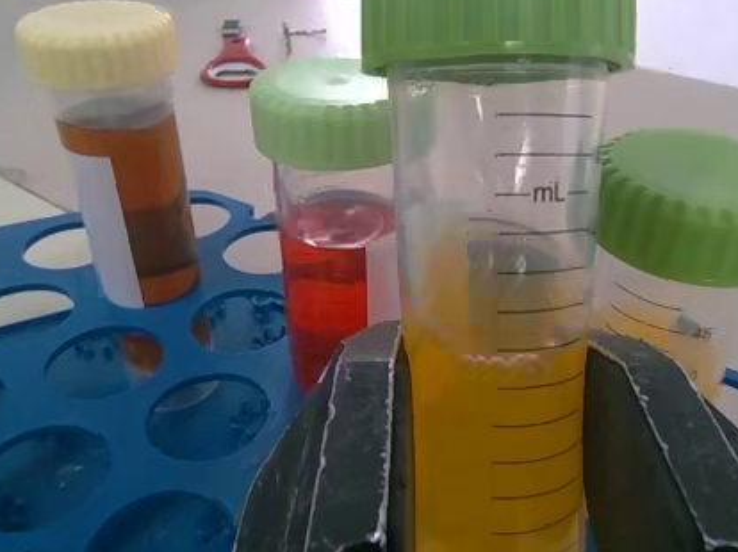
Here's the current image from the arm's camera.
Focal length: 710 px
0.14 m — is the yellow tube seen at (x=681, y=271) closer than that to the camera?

yes

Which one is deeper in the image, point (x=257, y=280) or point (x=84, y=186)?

point (x=257, y=280)

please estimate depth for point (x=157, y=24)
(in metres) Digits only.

0.176

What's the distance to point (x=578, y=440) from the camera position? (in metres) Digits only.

0.091

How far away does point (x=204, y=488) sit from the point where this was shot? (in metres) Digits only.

0.150

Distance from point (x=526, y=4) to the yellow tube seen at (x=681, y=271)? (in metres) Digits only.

0.056

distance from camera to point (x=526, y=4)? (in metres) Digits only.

0.070

